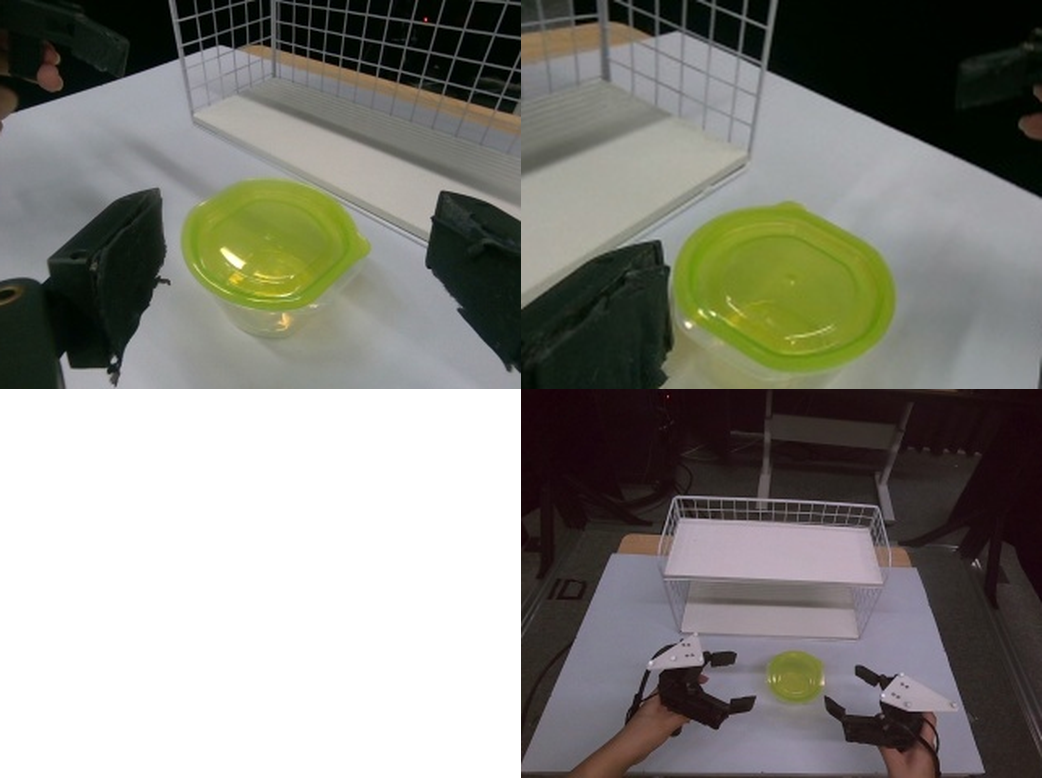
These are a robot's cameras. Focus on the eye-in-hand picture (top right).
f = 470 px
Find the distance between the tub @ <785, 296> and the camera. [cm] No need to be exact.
22 cm
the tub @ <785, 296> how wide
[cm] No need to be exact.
11 cm
